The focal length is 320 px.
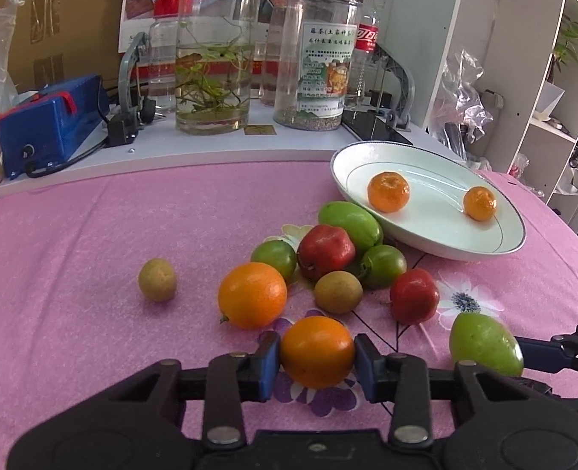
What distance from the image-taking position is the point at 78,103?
1.026 feet

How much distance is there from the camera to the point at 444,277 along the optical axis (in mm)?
223

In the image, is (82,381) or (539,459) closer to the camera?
(539,459)

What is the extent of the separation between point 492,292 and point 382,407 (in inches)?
5.69

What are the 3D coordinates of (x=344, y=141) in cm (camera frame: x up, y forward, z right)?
(11.9, 38.4, 6.8)

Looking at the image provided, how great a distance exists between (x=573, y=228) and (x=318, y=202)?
1.480 m

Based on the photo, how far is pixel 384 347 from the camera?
170 mm

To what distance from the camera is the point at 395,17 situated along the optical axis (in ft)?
1.698

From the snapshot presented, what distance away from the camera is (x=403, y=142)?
0.388 m

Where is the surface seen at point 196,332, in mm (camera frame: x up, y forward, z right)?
(-54, 168, -53)

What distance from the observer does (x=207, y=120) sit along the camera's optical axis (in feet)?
1.157

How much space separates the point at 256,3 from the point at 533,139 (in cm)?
93.4

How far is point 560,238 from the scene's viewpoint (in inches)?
12.11

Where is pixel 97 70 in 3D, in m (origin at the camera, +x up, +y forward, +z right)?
(0.310, 0.448, -0.355)

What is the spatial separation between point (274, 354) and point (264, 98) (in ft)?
1.481

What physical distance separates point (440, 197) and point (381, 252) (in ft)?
0.530

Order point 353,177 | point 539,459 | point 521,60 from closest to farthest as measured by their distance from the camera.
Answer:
point 539,459, point 353,177, point 521,60

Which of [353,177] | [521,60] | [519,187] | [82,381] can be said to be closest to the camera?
[82,381]

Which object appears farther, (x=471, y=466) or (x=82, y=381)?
(x=82, y=381)

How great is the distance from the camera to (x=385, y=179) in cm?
25.8

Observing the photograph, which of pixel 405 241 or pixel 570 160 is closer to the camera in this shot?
pixel 405 241

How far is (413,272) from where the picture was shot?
180 mm

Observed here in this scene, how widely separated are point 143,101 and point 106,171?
0.159m
